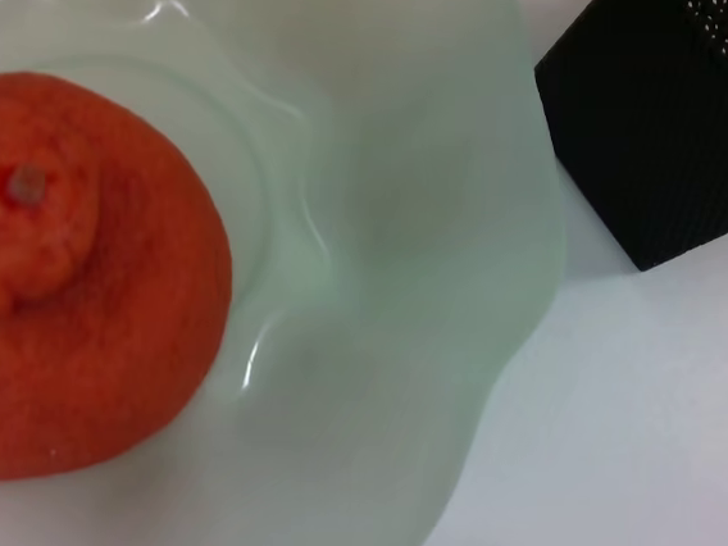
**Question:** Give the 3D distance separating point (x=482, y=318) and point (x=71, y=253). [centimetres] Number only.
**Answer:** 8.9

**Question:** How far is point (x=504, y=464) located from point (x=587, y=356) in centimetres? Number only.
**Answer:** 4.3

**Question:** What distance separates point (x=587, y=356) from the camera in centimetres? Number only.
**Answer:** 23.7

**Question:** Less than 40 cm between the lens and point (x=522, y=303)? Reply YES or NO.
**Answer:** YES

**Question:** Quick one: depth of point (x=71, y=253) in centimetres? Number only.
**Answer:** 14.6

